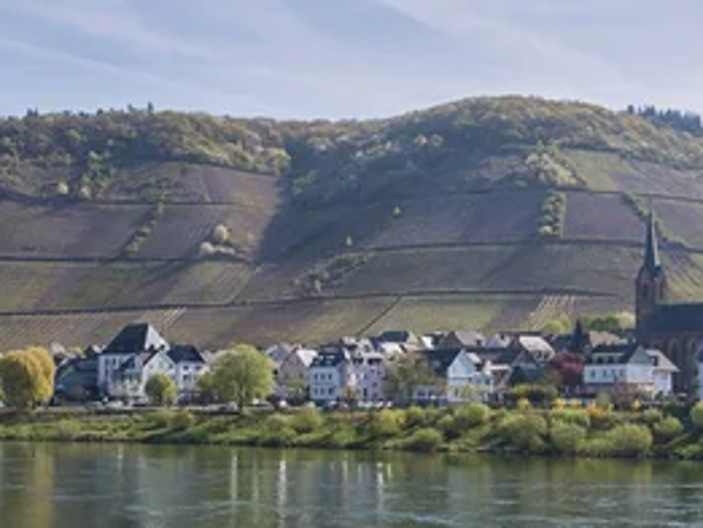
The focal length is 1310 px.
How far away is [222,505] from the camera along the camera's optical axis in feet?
208

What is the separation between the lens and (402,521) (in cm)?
5708

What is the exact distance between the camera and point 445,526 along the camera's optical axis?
55.4 m

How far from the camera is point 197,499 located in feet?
216

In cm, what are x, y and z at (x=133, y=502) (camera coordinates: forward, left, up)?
(6394, 1066, -1169)

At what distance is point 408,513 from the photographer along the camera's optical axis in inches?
2363

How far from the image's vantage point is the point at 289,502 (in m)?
65.2

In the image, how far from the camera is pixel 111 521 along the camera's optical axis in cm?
5611

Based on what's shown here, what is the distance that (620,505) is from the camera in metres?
62.9

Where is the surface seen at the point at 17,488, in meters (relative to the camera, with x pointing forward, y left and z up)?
(71.04, 18.09, -12.22)

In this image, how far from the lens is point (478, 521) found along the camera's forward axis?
5715cm
